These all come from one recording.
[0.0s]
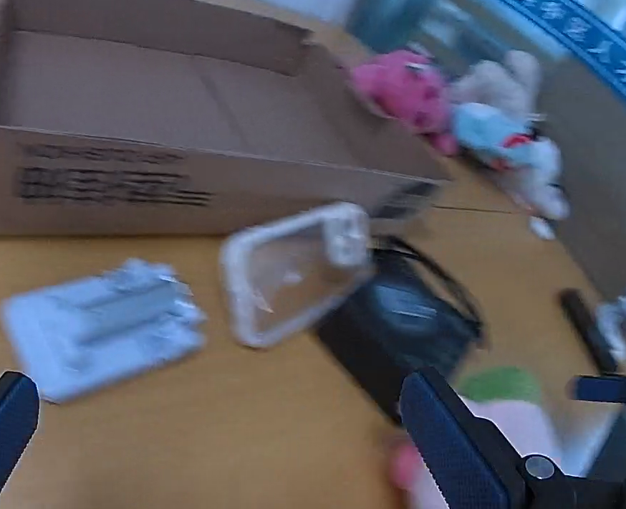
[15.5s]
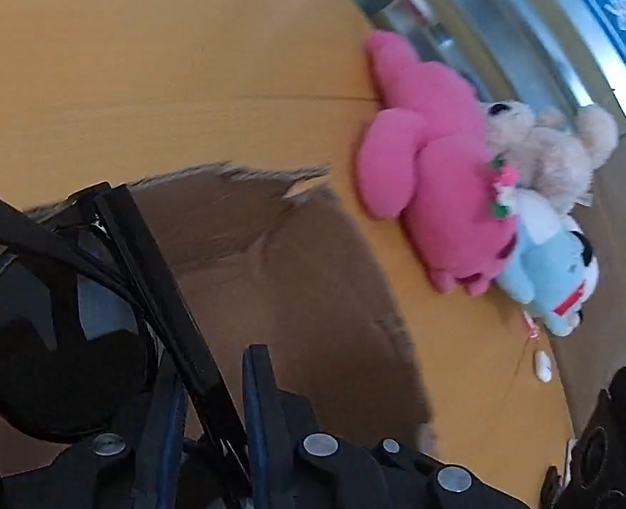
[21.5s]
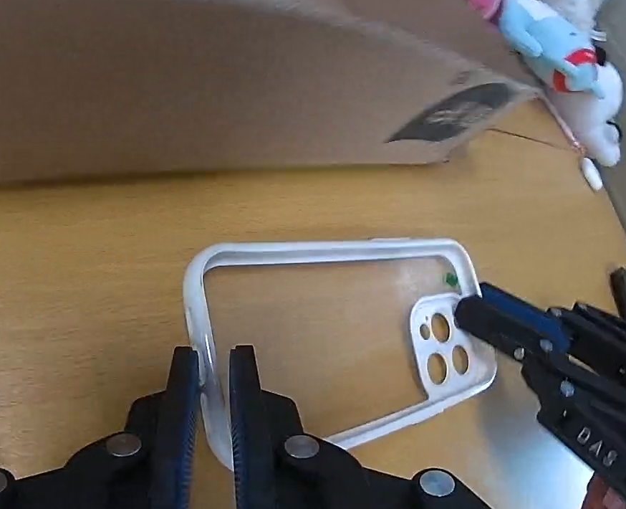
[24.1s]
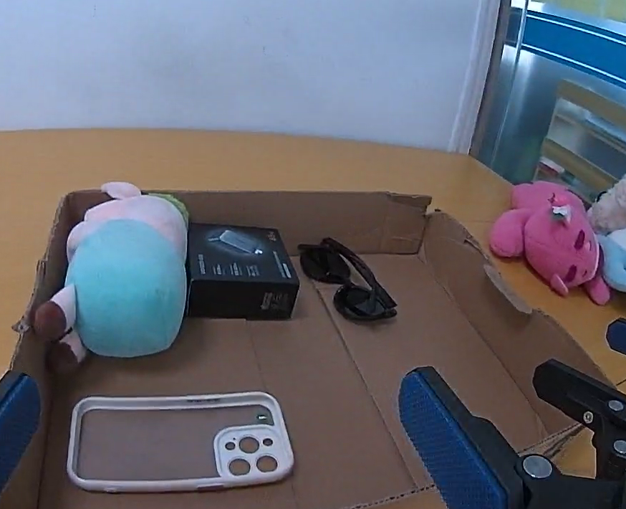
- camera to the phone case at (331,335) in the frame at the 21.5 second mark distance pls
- 171 millimetres.
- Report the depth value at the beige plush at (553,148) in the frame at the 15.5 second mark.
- 482 millimetres.
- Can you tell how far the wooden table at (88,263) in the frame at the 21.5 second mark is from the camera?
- 127 millimetres.
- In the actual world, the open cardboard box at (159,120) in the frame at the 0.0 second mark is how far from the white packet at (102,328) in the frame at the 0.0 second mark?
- 260 millimetres.
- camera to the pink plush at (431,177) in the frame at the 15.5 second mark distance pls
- 401 millimetres.
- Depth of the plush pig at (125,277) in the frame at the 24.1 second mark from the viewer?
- 298 millimetres.
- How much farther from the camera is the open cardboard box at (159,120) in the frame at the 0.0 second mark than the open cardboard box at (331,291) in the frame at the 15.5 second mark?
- 160 millimetres.
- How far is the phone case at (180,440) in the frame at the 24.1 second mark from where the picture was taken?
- 289 millimetres.
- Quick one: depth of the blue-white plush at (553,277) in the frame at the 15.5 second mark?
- 481 millimetres.
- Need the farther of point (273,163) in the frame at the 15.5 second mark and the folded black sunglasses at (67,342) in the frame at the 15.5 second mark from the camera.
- Point (273,163) in the frame at the 15.5 second mark.
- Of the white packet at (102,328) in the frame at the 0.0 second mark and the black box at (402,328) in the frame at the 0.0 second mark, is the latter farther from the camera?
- Yes.
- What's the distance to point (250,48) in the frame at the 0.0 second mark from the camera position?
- 597 millimetres.
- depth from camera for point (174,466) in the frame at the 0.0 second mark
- 210 millimetres.
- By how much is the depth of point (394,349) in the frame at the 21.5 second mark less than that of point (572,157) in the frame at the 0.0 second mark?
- 686 millimetres.
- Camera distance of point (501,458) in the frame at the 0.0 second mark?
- 82 millimetres.
